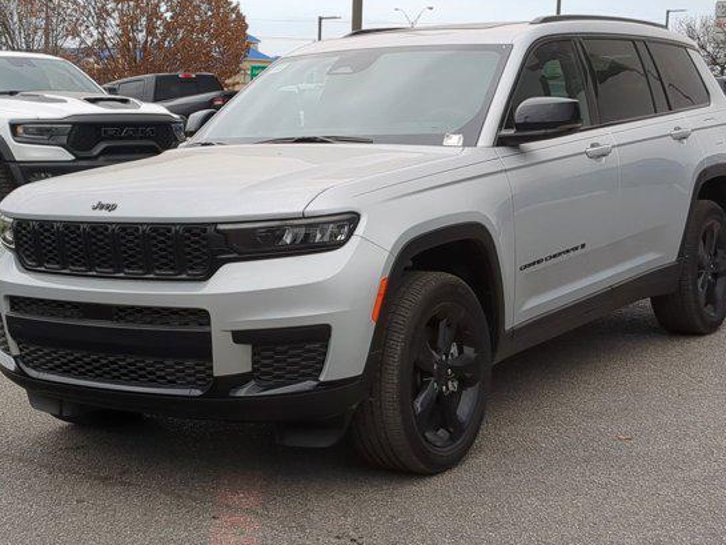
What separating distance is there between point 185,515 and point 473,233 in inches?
61.4

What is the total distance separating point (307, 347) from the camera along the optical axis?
12.8 ft

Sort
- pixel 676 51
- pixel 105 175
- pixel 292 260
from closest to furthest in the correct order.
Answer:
pixel 292 260
pixel 105 175
pixel 676 51

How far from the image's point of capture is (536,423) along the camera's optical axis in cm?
512

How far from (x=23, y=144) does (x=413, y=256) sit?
6.72 metres

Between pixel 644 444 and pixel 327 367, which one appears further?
pixel 644 444

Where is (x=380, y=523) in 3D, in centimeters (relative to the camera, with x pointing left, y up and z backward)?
(-6, -87, -393)

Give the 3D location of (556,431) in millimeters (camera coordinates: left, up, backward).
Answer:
(-849, -697, -4991)

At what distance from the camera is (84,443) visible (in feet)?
16.0

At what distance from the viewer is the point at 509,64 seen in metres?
5.16

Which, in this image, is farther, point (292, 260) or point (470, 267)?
point (470, 267)

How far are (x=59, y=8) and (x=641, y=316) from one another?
35314mm

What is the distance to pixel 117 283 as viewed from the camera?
13.1ft

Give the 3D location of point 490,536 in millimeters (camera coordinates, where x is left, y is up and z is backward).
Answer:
(-428, -884, -3803)

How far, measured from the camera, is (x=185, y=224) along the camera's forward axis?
391cm

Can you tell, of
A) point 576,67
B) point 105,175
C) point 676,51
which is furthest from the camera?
point 676,51

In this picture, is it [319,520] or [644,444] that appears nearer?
[319,520]

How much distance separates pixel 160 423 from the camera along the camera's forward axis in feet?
16.9

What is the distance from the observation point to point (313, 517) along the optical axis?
3987 millimetres

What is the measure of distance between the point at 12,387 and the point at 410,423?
2.56m

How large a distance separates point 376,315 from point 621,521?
43.5 inches

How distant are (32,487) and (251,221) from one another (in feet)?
4.63

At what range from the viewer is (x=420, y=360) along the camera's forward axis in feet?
14.0
